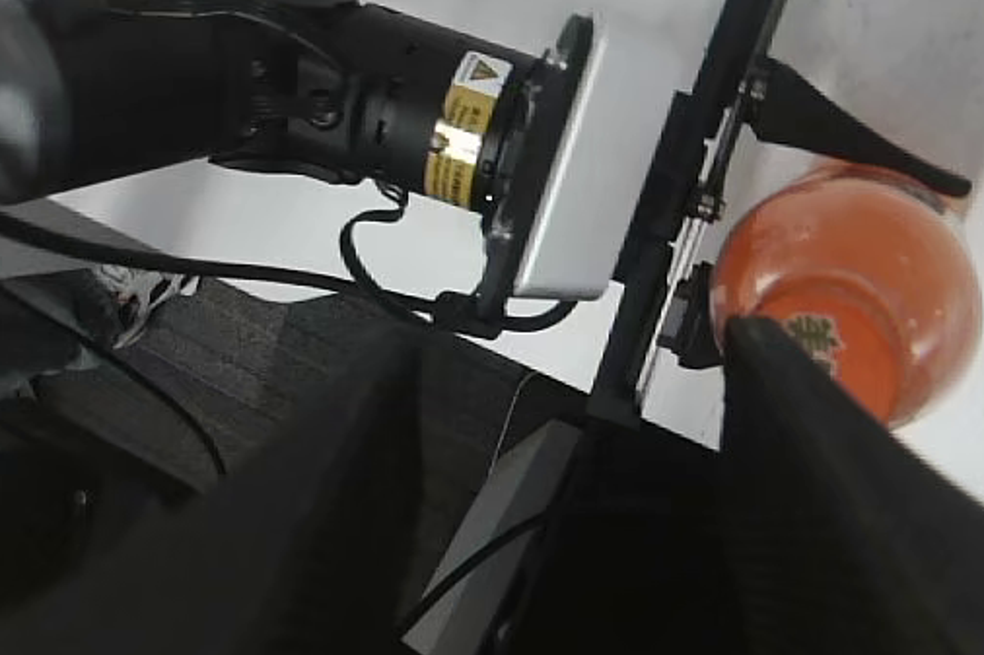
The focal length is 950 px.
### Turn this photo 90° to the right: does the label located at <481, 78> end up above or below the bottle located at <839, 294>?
above

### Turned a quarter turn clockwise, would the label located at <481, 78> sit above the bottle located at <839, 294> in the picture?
yes

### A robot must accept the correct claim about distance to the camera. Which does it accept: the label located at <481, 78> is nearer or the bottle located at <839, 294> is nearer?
the bottle is nearer

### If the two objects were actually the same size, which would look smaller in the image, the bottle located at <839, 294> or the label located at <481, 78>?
the label

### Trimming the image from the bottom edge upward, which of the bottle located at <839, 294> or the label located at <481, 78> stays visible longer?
the label

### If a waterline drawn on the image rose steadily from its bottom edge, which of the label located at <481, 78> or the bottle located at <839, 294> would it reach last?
the label

